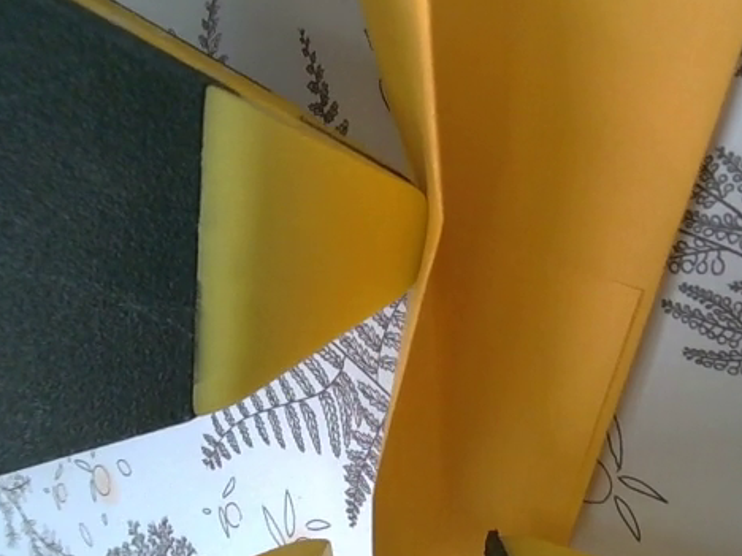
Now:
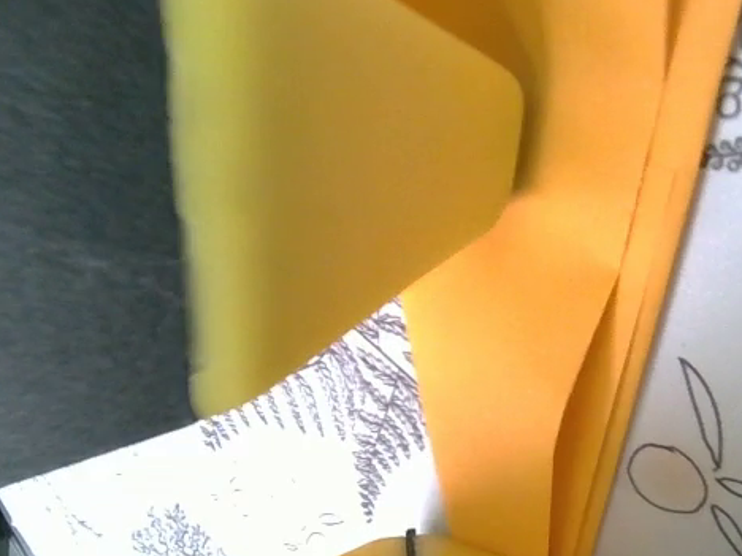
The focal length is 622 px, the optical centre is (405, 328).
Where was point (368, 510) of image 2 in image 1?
[352, 515]
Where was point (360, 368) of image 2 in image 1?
[359, 397]
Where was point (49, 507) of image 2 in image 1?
[15, 531]
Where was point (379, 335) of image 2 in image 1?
[378, 371]
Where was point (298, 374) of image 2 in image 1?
[304, 402]
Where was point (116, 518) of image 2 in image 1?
[93, 538]
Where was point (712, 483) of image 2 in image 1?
[615, 481]
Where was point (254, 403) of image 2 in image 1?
[259, 426]
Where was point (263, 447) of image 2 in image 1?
[262, 464]
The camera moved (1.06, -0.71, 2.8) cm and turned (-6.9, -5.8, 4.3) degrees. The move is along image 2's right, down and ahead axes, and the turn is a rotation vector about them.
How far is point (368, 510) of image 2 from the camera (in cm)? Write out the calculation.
Match in image 1: (352, 515)
Lens distortion: small
With the camera's turn undone = (352, 515) rotated by (6.9, 5.8, -4.3) degrees = (427, 436)
Disparity in y = 436 − 510 = -74 px
Pixels from centre = 436 − 328 = 108 px
Depth = (focal length × move down − pixels from centre × move ahead) / disparity = (622 × (-0.71) − 108 × 2.8) / (-74) = (-441.62 − 302.4) / (-74) = -744.02 / (-74) = 10.1 cm
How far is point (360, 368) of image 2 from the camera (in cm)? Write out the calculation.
Match in image 1: (359, 397)
Lens distortion: small
With the camera's turn undone = (359, 397) rotated by (6.9, 5.8, -4.3) degrees = (425, 323)
Disparity in x = 425 − 360 = 65 px
Pixels from centre = 425 − 405 = 20 px
Depth = (focal length × move right − pixels from centre × move ahead) / disparity = (622 × 1.06 − 20 × 2.8) / 65 = (659.32 − 56) / 65 = 603.32 / 65 = 9.3 cm
